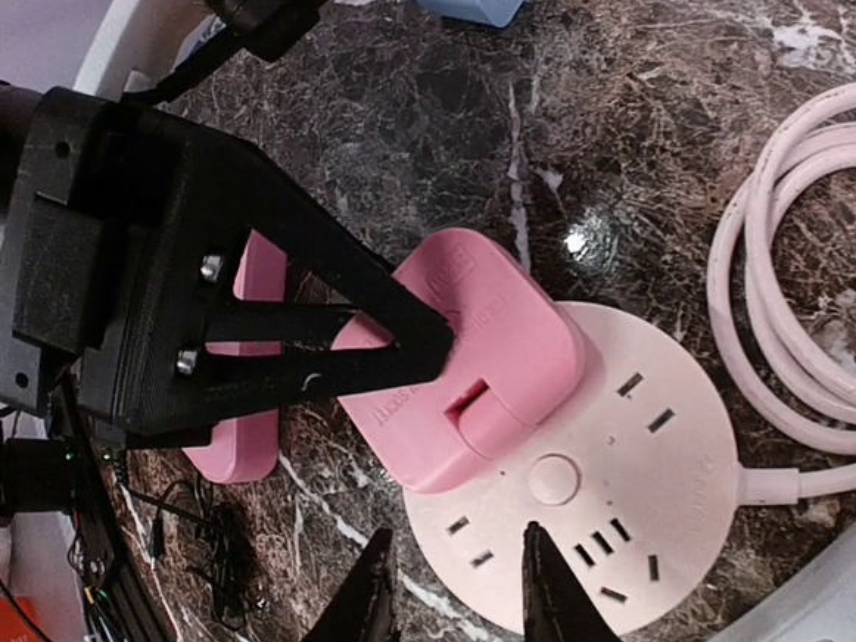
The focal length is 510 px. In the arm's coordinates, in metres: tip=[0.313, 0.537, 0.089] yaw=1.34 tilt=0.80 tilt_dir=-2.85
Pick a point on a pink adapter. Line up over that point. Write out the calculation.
Pink adapter: pixel (436, 432)
Where the gripper would land: (529, 511)
Error right in the picture ≈ -0.021 m
Error up in the picture ≈ 0.023 m
Picture right, in the arm's axes = (cos(yaw), sin(yaw)) = (cos(1.34), sin(1.34)) = (0.229, 0.973)
Picture up, in the arm's axes = (-sin(yaw), cos(yaw)) = (-0.973, 0.229)
Move = error right × picture right + error up × picture up = -0.021 × (0.229, 0.973) + 0.023 × (-0.973, 0.229) = (-0.027, -0.015) m
New position = tip + move = (0.313, 0.537) + (-0.027, -0.015) = (0.286, 0.522) m
Distance to move = √((-0.027)² + (-0.015)²) = 0.031 m
Lined up already (within 0.02 m)? 0.031 ≥ 0.02, so no
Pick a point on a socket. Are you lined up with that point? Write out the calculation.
Socket: pixel (629, 471)
Where the gripper would land: (529, 511)
Error right in the picture ≈ 0.028 m
Error up in the picture ≈ 0.012 m
Picture right, in the arm's axes = (cos(yaw), sin(yaw)) = (cos(1.34), sin(1.34)) = (0.229, 0.973)
Picture up, in the arm's axes = (-sin(yaw), cos(yaw)) = (-0.973, 0.229)
Move = error right × picture right + error up × picture up = 0.028 × (0.229, 0.973) + 0.012 × (-0.973, 0.229) = (-0.005, 0.030) m
New position = tip + move = (0.313, 0.537) + (-0.005, 0.030) = (0.308, 0.567) m
Distance to move = √((-0.005)² + 0.030²) = 0.030 m
Lined up (within 0.02 m)? 0.030 ≥ 0.02, so no
